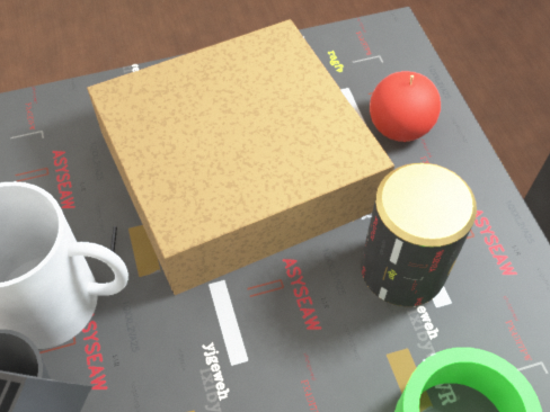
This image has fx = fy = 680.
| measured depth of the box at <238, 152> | 22.9 in. |
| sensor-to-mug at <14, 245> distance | 22.4 in. |
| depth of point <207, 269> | 22.5 in. |
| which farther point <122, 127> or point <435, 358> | Point <122, 127>. |
